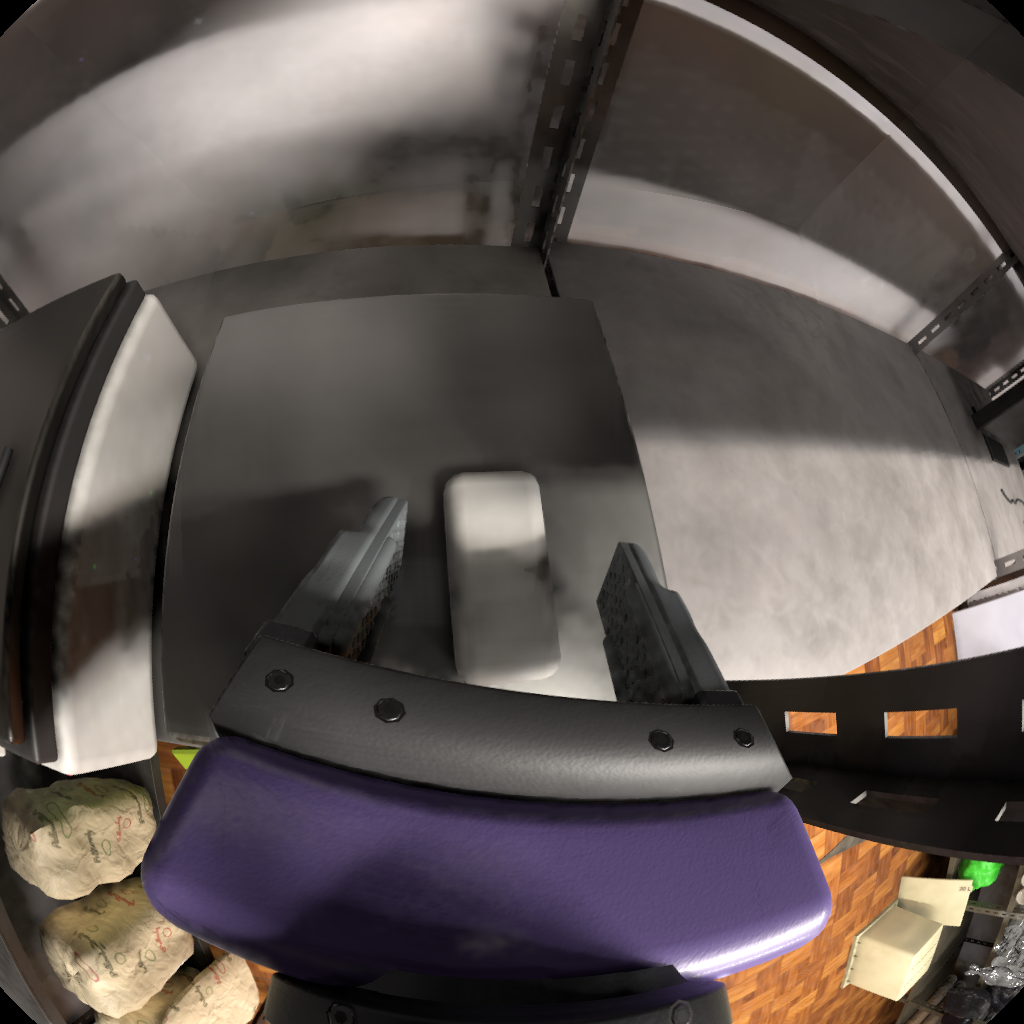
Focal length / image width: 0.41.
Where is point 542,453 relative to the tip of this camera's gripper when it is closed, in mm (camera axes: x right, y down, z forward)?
(16, -43, 44)

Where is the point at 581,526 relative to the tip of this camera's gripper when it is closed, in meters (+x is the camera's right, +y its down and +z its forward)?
(0.033, -0.009, 0.034)

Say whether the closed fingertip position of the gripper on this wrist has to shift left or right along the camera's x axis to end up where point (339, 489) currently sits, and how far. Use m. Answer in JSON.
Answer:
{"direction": "left", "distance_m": 0.075}

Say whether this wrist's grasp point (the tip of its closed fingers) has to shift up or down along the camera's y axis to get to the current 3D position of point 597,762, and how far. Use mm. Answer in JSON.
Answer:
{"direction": "down", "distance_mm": 21}

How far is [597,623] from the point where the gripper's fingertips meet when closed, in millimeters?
54

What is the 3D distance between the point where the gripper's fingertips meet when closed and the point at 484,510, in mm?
20

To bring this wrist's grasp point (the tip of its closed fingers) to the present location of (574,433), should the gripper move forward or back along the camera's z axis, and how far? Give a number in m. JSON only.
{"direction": "forward", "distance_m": 0.051}

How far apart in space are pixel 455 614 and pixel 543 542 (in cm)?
4.4

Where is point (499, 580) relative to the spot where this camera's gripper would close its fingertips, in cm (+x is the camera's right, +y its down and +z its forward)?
(-0.3, 1.0, 0.0)

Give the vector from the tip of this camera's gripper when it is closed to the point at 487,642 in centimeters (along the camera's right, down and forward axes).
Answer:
(-0.7, 3.1, -0.8)

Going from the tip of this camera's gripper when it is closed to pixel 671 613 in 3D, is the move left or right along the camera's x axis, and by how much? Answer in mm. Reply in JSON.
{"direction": "right", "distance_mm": 47}

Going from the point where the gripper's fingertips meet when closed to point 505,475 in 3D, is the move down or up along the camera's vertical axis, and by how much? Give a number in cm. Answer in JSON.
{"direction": "up", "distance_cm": 3.0}

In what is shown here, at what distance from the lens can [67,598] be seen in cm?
13.7

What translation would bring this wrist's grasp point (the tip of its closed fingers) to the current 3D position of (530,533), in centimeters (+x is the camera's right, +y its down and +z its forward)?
(0.9, -0.7, 0.8)

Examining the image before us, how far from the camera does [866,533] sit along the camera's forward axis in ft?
1.292

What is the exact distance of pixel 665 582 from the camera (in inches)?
7.26

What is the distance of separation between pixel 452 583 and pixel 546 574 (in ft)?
0.117

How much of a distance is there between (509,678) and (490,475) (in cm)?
7.9

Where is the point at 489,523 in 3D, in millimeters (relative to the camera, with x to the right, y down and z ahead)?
(-9, 4, 160)

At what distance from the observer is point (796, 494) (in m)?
0.390
